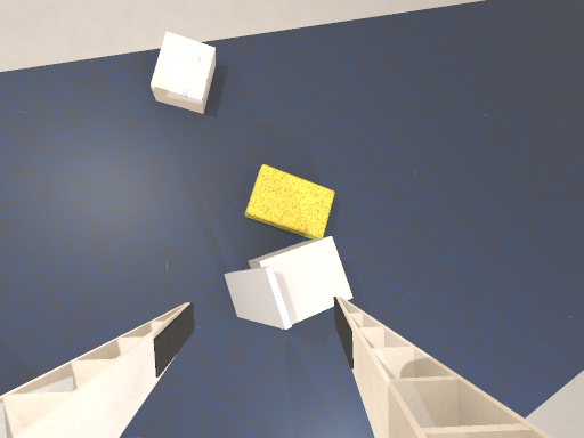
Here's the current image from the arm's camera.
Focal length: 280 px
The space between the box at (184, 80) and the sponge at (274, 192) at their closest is 0.098 m.
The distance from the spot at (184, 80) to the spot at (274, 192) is 0.159 m.
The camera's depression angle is 73°.
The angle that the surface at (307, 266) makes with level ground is 0°.
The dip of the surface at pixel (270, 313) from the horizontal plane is 74°.
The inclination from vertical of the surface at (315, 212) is 90°.
